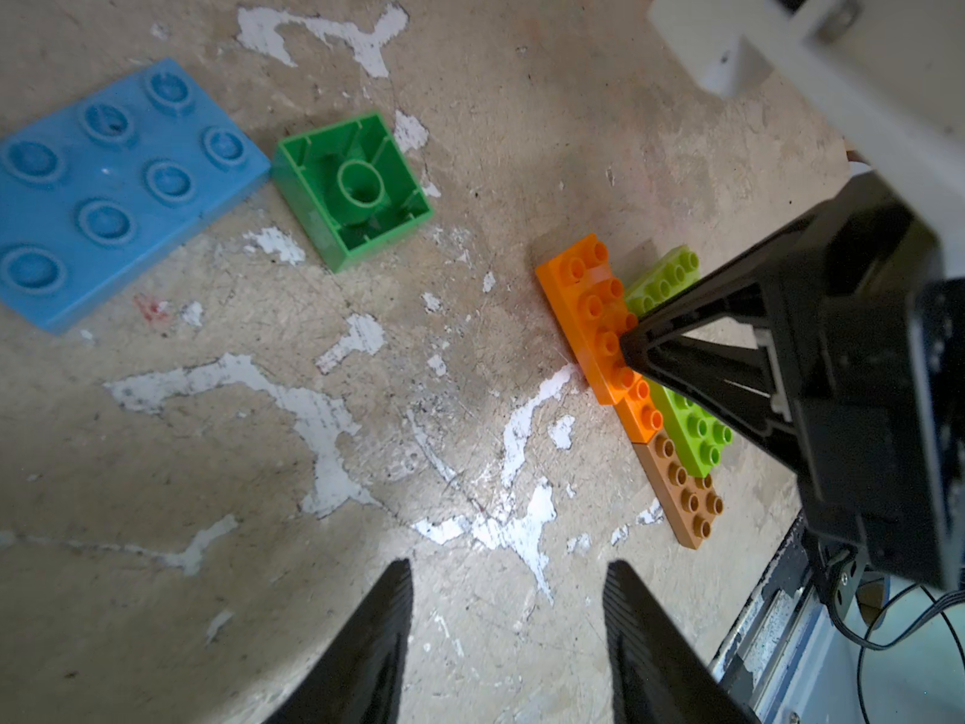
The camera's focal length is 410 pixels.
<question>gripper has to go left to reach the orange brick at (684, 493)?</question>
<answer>no</answer>
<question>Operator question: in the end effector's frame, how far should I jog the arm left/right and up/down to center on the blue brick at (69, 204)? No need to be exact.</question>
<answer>left: 10 cm, up: 8 cm</answer>
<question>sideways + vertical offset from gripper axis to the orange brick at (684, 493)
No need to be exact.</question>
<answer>right: 9 cm, down: 6 cm</answer>
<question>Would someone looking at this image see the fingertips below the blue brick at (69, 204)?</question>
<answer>yes</answer>
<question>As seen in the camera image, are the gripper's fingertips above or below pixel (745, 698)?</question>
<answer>above</answer>
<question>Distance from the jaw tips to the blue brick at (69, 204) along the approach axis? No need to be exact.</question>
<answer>3 cm</answer>
